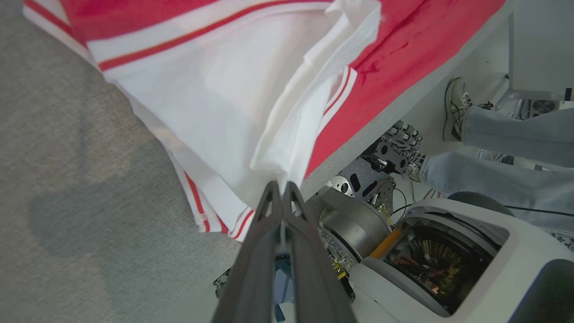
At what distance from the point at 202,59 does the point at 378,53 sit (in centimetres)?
16.4

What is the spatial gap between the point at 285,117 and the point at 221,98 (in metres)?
0.040

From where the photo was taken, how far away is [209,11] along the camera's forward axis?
4.74 inches

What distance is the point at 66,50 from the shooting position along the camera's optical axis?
0.103m

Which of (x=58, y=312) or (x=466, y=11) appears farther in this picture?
(x=466, y=11)

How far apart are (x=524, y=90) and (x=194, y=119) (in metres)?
1.429

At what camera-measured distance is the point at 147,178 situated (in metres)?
0.143

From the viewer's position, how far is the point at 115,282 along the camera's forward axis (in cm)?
15.5

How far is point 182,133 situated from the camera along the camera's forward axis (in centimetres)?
12.6

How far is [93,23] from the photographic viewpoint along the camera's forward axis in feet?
0.332

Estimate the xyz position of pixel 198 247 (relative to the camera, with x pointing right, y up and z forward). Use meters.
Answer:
(-0.073, -0.075, 0.183)

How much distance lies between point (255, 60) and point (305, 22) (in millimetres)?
42

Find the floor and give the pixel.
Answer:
(480, 67)

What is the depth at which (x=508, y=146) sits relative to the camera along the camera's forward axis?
70.1 cm

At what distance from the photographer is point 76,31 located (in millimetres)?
101

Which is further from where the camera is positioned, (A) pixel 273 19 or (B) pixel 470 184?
(B) pixel 470 184

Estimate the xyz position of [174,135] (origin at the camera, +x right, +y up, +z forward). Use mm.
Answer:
(-69, 13, 135)

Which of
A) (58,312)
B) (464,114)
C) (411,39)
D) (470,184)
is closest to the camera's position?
(58,312)
